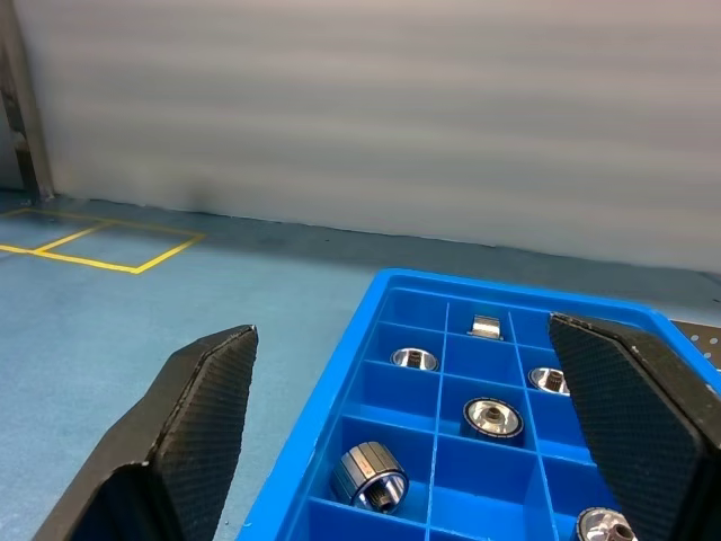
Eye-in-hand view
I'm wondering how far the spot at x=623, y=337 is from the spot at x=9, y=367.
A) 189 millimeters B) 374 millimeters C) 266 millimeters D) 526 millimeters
B
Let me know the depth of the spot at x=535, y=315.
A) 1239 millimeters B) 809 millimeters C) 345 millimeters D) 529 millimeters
C
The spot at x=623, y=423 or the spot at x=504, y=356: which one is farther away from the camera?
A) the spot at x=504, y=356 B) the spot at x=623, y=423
A
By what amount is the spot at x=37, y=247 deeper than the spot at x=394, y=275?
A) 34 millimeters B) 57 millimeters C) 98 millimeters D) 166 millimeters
D
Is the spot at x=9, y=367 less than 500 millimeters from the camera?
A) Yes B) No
A
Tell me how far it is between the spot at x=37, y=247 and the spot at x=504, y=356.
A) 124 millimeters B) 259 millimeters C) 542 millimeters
C
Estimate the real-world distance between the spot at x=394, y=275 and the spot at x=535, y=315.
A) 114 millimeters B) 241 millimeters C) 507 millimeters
A
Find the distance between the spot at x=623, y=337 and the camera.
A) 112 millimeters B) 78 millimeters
B
